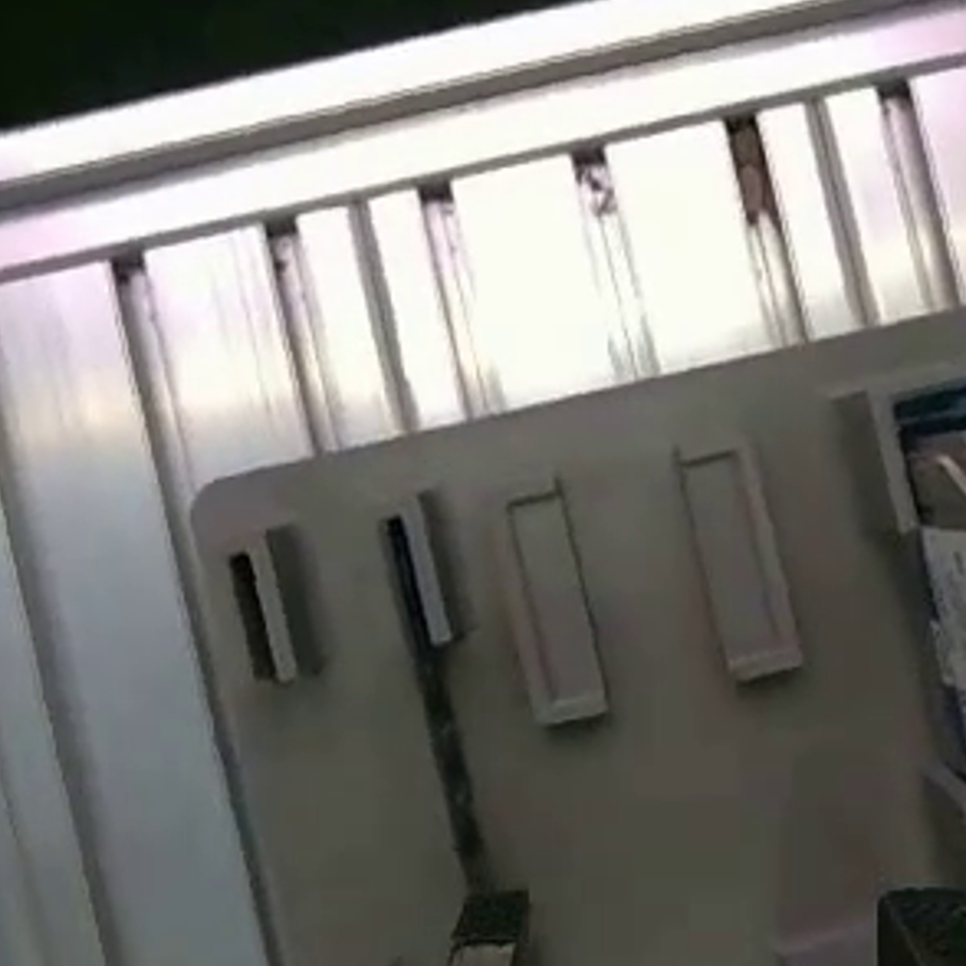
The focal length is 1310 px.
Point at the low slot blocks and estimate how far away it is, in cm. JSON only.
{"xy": [734, 566], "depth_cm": 31.2}
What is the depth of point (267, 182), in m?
0.33
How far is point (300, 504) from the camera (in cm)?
31.9
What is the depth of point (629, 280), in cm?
33.3
